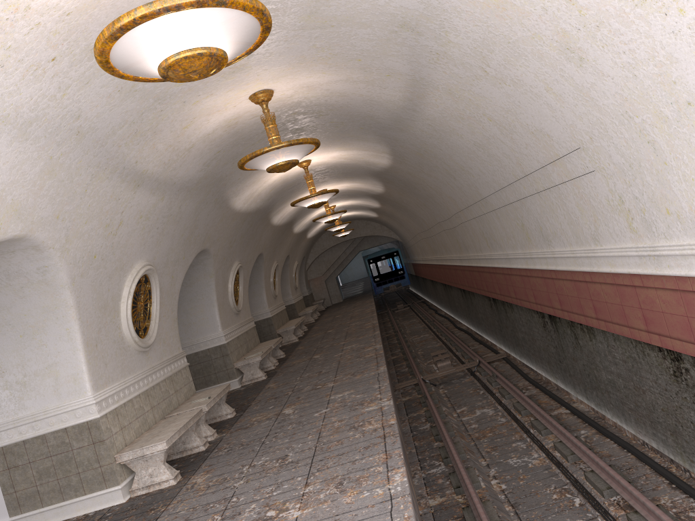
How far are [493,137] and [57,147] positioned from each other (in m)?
4.55

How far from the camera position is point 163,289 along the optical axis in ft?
30.5

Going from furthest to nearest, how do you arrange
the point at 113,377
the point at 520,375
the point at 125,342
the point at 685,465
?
the point at 520,375 → the point at 125,342 → the point at 113,377 → the point at 685,465

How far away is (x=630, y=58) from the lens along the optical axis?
3.73m

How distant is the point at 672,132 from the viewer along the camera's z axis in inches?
153

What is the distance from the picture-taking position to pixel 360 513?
14.5 ft

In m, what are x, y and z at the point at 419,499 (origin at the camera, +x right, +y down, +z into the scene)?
(0.83, 2.74, 6.89)

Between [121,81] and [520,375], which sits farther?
[520,375]

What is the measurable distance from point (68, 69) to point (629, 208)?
14.9ft

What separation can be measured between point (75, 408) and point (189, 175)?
3364 millimetres

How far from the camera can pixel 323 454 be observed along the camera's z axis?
6.18 metres

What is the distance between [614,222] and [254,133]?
510 centimetres

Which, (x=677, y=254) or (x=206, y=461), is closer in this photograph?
(x=677, y=254)

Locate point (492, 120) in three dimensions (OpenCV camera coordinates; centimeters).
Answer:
(156, -151, 647)

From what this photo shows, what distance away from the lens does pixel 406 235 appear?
1040 inches

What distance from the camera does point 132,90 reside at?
5351mm

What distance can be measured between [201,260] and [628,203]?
8705mm

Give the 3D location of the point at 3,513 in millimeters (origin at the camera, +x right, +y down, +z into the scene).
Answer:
(-3823, 2814, 6680)

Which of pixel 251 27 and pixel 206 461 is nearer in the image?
pixel 251 27

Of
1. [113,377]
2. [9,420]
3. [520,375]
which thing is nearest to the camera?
[9,420]

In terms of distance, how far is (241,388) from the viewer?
12.4 meters

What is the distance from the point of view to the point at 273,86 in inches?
273

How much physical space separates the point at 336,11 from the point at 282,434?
4.97 meters
